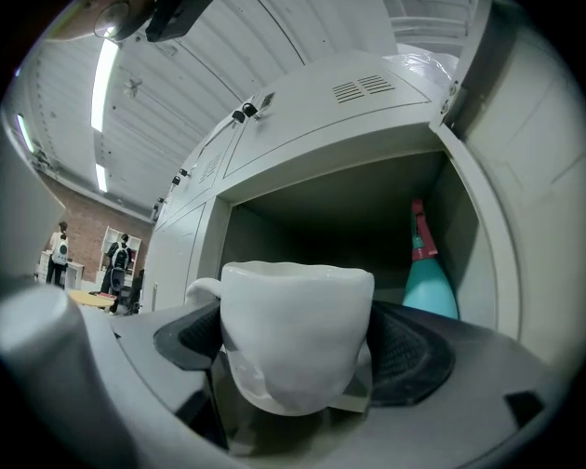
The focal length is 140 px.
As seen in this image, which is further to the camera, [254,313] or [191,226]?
[191,226]

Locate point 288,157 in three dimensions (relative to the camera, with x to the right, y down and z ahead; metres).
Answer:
(-0.004, -0.073, 0.123)

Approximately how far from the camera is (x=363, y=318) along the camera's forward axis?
73 millimetres

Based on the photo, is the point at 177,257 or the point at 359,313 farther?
the point at 177,257

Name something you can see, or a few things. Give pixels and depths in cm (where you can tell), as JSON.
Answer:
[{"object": "teal bottle", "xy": [430, 280]}, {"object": "locker door", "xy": [535, 202]}, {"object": "white ceramic mug", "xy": [293, 336], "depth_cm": 6.4}]

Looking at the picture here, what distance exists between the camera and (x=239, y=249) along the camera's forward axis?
233 millimetres

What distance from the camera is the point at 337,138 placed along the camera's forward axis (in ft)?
0.33

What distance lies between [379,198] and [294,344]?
18.7cm

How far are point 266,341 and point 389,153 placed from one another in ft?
0.52

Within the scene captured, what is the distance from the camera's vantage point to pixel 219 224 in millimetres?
175

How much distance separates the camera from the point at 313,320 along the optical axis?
63 millimetres

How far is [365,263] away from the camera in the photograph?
407 millimetres

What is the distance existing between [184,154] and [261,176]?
2591 mm

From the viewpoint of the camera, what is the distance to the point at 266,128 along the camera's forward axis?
17.5 centimetres

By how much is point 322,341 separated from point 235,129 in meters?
0.39

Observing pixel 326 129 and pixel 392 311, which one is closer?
pixel 392 311

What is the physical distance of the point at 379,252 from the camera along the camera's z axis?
0.39 metres

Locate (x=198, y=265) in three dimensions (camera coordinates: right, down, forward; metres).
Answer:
(-0.113, 0.037, 0.147)
